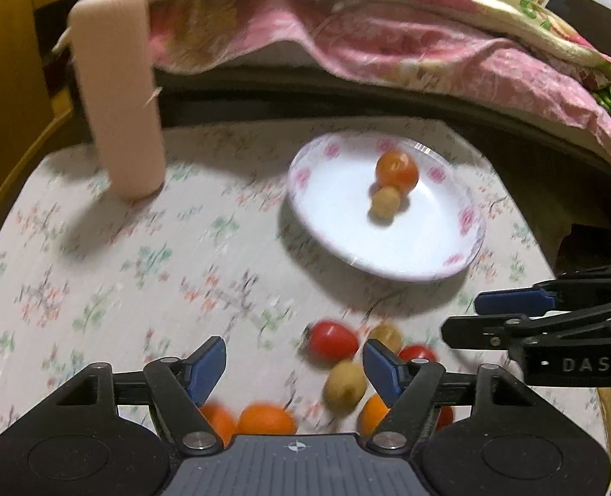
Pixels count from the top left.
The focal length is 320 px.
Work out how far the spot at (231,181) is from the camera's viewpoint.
295 millimetres
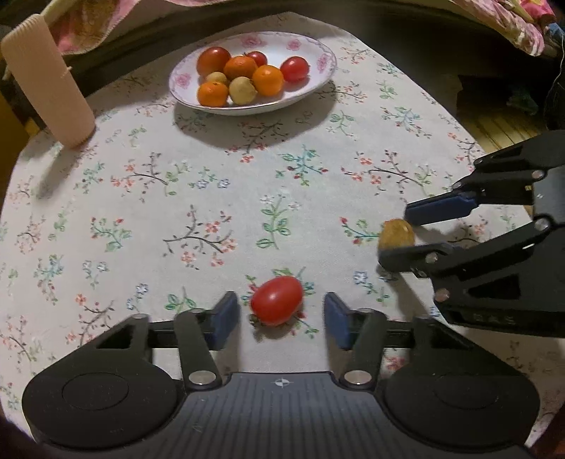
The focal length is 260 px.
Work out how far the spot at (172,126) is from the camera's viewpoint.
239 millimetres
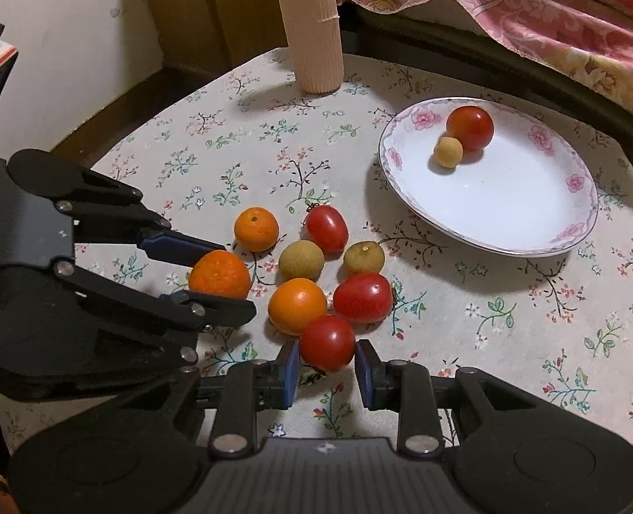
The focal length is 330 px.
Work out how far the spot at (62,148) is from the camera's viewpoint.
767 millimetres
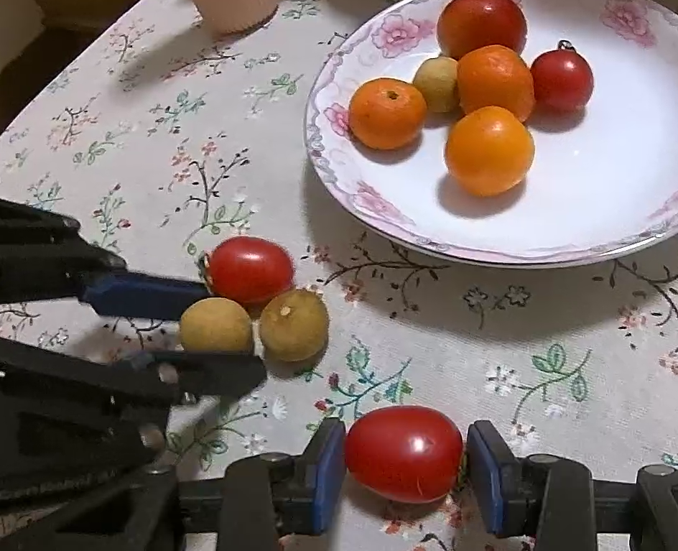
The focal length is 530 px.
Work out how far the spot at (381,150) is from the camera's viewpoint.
222 millimetres
